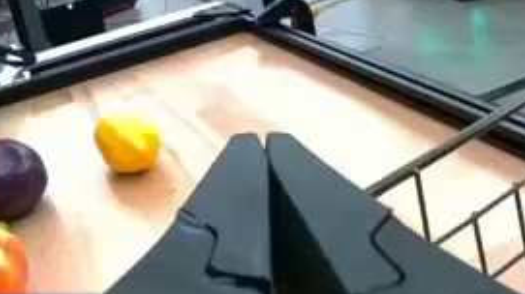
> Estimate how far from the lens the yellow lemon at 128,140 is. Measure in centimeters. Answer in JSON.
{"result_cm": 50.5}
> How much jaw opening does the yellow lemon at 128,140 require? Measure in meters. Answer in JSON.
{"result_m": 0.051}
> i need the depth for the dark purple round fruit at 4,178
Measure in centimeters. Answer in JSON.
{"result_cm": 47.8}
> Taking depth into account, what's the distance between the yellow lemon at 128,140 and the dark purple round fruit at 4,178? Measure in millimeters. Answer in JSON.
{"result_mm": 99}
